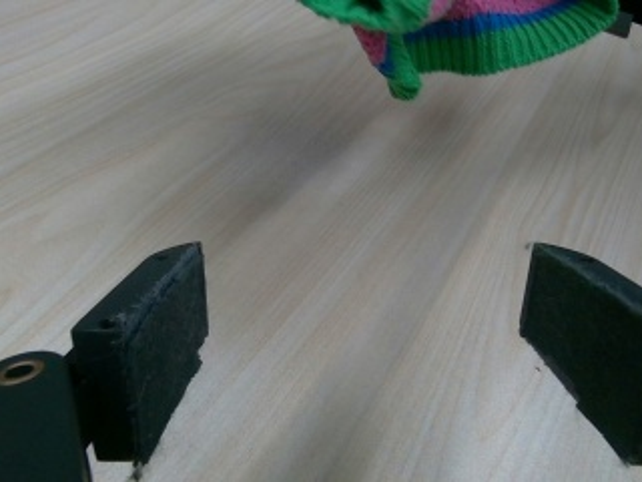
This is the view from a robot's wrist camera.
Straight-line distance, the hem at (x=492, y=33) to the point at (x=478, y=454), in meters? 0.158m.
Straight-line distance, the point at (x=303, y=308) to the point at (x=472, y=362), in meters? 0.067m.
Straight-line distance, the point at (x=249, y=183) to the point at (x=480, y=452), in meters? 0.146m.
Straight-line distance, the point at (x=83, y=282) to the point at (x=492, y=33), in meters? 0.189m.
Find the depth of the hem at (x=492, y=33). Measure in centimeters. 17.3cm.
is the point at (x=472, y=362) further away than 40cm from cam No.
